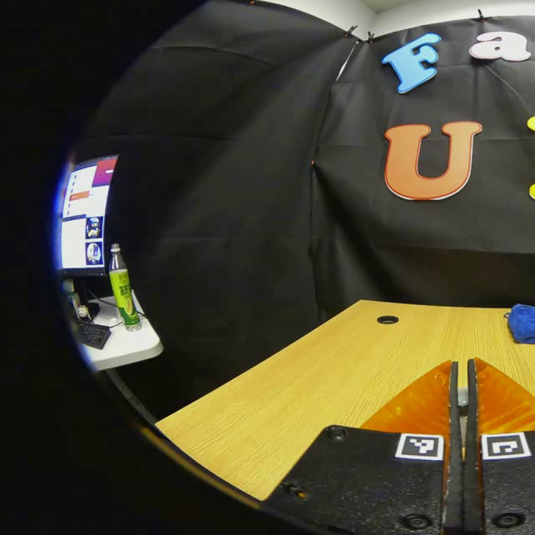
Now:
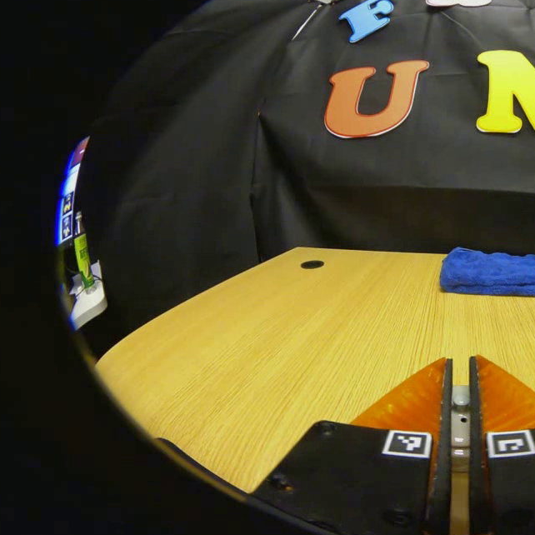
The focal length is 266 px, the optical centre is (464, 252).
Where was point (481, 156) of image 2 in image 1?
[534, 221]
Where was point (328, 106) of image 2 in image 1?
[387, 163]
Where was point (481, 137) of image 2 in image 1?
[533, 204]
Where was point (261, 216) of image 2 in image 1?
[320, 268]
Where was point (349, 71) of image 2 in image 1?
[404, 127]
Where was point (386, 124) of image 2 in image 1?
[447, 188]
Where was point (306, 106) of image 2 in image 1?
[363, 160]
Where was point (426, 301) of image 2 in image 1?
[507, 351]
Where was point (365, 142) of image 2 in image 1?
[428, 204]
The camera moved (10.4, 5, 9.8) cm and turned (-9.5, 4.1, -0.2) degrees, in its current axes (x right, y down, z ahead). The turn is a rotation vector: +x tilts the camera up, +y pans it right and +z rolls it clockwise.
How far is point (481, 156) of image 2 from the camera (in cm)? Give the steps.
Same point in image 1: (534, 221)
Lens distortion: too large to triangulate
Estimated depth: about 59.2 cm
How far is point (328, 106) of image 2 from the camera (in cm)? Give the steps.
Same point in image 1: (387, 163)
Lens distortion: too large to triangulate
Estimated depth: about 60.5 cm
